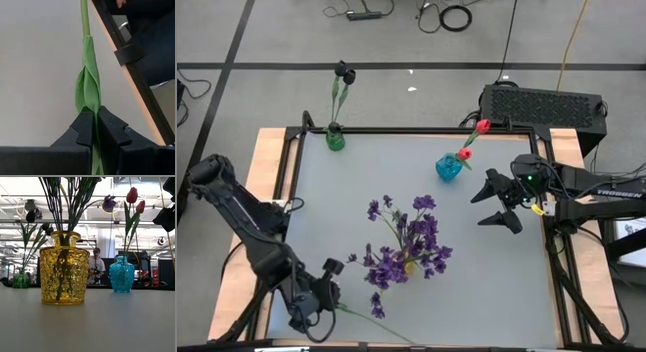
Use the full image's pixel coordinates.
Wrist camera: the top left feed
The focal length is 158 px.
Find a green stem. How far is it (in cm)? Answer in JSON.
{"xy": [87, 87], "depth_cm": 10.5}
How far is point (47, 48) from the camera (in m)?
0.250
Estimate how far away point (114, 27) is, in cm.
27.2
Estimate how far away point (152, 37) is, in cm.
47.9
